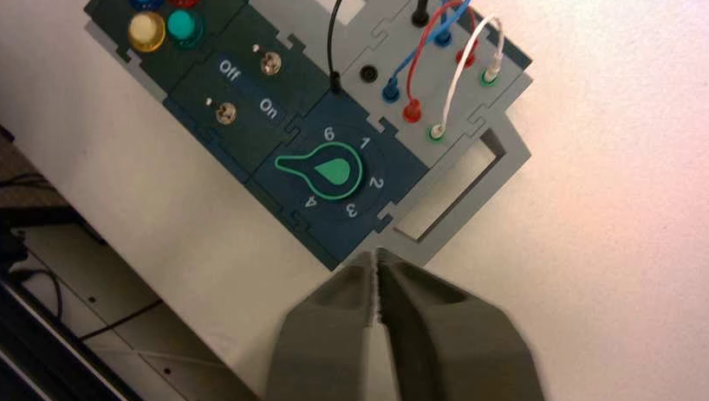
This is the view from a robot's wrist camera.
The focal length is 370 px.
(1) At what distance from the camera does the spot at (578, 352) appear (cm)? Roughly is fine. Just the number.
Solution: 32
(2) How far away from the viewer does the spot at (114, 145) sit (cm)? Roughly is fine. Just the number.
Solution: 40
(3) Work out how far the green knob located at (328, 171) is from the camera's viewpoint. Report lengths in cm. Roughly is fine. Just the number.
Solution: 27
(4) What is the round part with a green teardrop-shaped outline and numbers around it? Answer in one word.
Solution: Dial
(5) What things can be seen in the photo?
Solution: A modular board with coloured buttons, metal toggle switches, a numbered dial and plugged-in wires lies on a pale table, with gripper fingers in front.
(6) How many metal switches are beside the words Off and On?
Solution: Two
(7) Which has the larger depth value, the spot at (515, 16) or the spot at (336, 171)?
Solution: spot at (515, 16)
